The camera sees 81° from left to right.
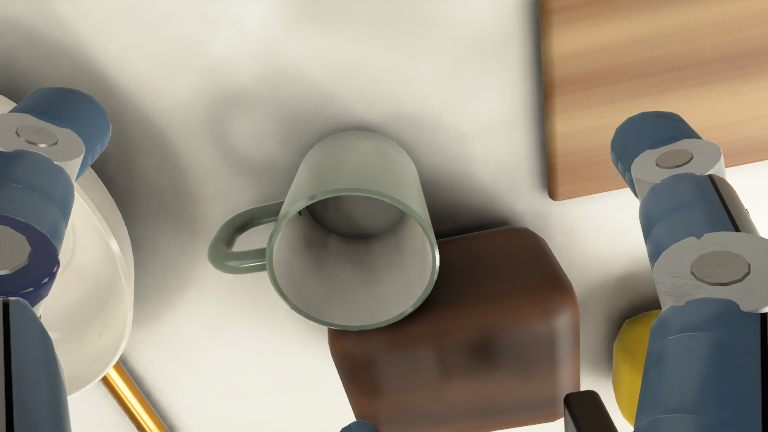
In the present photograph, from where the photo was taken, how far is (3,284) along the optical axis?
2.40 inches

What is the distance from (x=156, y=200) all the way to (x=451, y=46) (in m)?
0.186

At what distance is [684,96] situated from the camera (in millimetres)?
230

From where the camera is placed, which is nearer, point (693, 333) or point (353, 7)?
point (693, 333)

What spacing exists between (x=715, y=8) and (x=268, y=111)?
0.220 m

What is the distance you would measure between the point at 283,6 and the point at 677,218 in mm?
195

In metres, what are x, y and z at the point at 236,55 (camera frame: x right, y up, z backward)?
(-0.073, 0.080, -0.226)

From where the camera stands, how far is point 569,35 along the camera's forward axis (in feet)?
0.705

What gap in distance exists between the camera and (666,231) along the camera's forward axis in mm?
81

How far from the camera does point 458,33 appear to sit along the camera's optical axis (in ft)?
0.731

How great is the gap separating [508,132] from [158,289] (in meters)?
0.239

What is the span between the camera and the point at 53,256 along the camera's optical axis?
69 millimetres

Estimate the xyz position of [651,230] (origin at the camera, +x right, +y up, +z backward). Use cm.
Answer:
(5.1, -0.3, -8.6)

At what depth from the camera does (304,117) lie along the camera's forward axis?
0.793 feet

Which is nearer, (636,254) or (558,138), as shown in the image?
(558,138)

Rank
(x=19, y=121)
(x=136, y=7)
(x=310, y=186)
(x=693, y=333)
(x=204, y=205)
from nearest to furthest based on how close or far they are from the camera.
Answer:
1. (x=693, y=333)
2. (x=19, y=121)
3. (x=310, y=186)
4. (x=136, y=7)
5. (x=204, y=205)

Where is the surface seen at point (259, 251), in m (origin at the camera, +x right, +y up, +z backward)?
(-0.056, -0.016, -0.205)

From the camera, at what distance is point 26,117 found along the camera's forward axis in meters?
0.091

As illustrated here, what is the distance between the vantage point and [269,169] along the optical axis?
0.840ft

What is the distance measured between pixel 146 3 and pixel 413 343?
204 millimetres

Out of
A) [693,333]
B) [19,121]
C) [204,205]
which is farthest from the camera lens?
[204,205]

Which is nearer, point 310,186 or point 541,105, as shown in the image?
point 310,186

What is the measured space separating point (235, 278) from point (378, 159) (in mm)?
142
